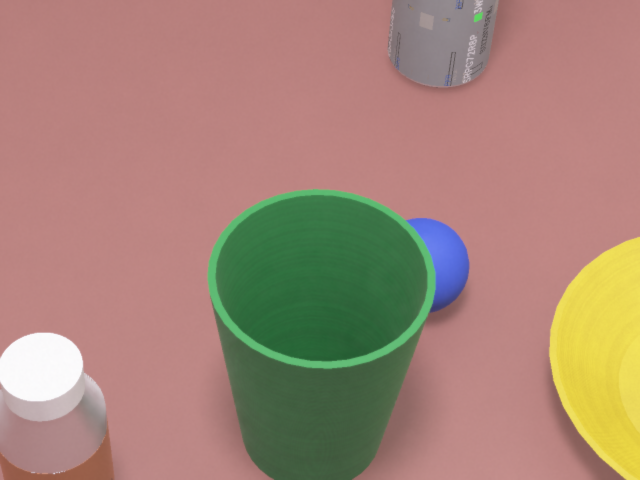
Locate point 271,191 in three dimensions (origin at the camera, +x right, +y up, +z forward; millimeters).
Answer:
(-23, 23, 733)

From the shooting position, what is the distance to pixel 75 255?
0.703m

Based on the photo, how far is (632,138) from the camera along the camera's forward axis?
766mm

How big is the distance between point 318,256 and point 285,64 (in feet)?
0.661

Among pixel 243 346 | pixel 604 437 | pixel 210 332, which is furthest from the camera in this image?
pixel 210 332

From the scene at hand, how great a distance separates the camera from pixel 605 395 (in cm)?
65.5

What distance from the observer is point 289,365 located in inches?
21.31

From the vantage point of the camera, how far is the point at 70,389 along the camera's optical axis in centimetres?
54.3

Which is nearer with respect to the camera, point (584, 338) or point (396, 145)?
point (584, 338)

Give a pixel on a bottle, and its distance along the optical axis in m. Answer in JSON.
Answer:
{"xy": [51, 414], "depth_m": 0.546}

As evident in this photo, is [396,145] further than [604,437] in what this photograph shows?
Yes

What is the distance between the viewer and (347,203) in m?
0.593

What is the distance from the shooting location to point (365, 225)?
0.597 metres

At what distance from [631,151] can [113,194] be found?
0.257m

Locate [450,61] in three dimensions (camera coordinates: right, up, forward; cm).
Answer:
(6.6, 9.0, 76.4)

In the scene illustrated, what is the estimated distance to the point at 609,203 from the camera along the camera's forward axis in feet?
2.418

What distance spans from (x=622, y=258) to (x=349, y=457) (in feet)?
0.544

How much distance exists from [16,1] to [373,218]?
310mm
